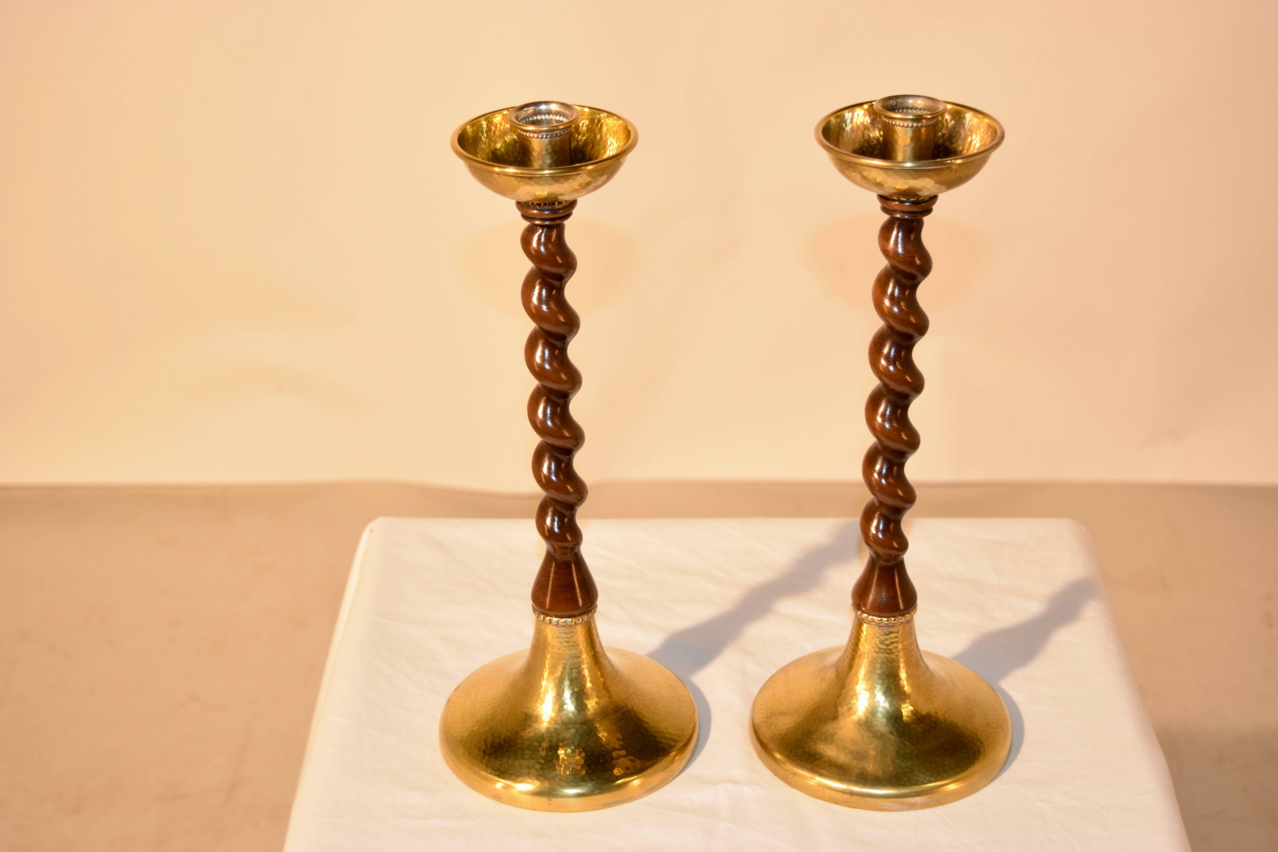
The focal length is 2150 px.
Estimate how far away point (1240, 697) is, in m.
1.480
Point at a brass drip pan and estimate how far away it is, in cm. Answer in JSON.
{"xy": [909, 176], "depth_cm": 97.2}
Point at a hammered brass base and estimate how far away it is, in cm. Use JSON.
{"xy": [881, 722], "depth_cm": 111.9}
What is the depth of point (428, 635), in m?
1.264
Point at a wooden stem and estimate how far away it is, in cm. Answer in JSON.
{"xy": [895, 406], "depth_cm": 105.9}
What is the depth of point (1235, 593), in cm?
159.5
